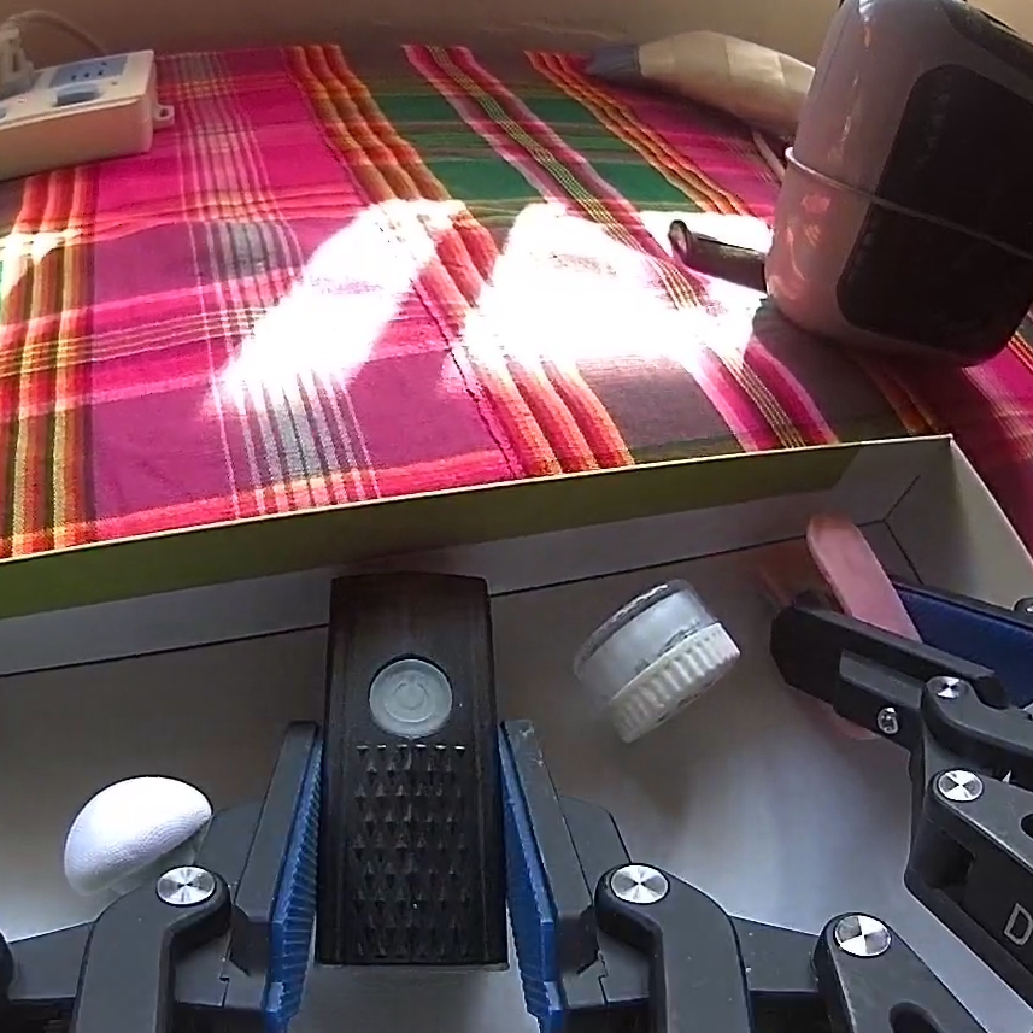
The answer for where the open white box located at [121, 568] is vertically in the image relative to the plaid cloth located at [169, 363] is down.
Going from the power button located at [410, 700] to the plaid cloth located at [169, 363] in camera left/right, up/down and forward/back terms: 63 mm left, 72 mm up and 70 mm forward.
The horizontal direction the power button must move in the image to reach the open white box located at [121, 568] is left.
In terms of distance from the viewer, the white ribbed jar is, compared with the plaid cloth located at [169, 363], closer.
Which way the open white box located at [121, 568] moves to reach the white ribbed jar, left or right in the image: right.
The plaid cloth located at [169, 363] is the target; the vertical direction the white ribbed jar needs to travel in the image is up.
